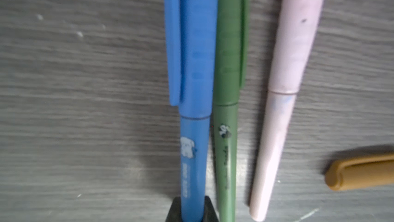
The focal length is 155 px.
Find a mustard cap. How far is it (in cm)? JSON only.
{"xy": [366, 170], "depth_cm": 9.5}
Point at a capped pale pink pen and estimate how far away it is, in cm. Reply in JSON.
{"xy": [282, 130], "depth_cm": 7.7}
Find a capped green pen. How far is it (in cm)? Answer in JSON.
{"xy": [226, 142], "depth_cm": 8.0}
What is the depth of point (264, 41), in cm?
7.2
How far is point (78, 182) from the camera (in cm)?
8.9
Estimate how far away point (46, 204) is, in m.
0.092
